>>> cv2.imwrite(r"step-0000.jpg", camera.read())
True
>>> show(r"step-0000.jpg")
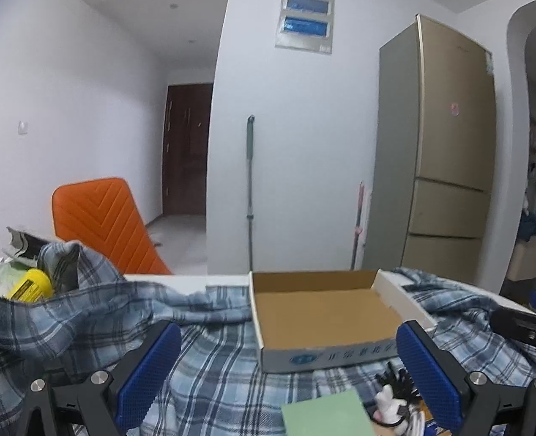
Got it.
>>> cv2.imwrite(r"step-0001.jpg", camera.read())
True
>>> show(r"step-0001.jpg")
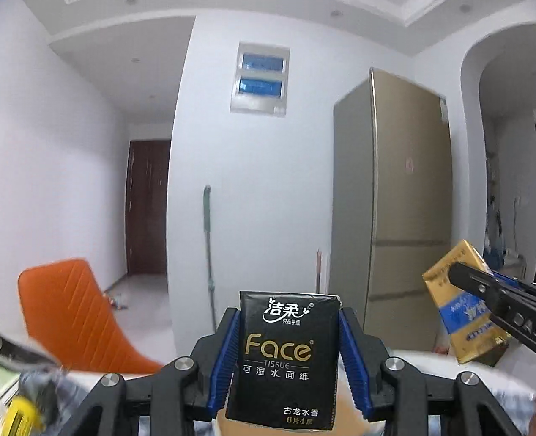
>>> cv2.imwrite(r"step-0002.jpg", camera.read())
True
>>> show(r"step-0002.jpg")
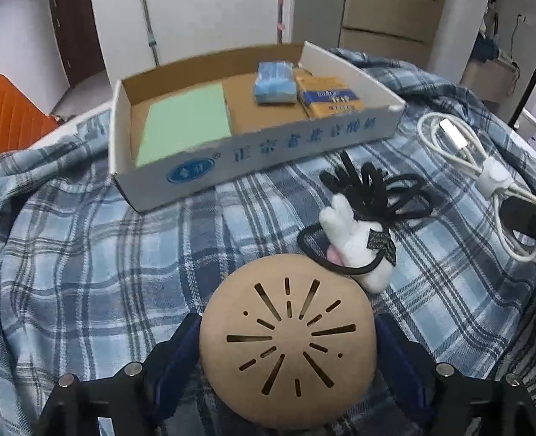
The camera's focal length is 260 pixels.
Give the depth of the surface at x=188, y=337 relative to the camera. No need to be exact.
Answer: 4 in
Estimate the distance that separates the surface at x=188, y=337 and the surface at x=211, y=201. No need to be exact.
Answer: 4 in
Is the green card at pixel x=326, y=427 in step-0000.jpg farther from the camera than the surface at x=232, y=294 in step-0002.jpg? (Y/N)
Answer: Y
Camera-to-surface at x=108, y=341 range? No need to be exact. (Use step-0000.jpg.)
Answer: 9 in
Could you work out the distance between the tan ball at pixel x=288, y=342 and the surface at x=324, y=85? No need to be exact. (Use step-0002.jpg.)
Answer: 10 in
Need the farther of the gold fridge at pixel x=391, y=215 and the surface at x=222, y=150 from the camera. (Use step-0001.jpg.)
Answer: the surface at x=222, y=150
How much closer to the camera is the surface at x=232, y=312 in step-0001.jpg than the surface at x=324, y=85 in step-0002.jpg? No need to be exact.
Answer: 5 in
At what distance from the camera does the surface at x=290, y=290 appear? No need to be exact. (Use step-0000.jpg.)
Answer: 17 in
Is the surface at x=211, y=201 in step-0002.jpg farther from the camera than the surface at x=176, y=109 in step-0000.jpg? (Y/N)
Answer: N
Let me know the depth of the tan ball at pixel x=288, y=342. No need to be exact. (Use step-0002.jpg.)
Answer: 4 in
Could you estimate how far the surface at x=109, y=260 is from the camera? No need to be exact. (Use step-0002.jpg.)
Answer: 6 in
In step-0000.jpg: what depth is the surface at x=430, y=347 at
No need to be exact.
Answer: 3 in
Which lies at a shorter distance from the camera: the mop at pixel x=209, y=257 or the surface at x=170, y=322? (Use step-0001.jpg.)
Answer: the mop at pixel x=209, y=257
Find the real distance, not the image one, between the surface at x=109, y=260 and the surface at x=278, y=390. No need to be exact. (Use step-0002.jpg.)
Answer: 5 in
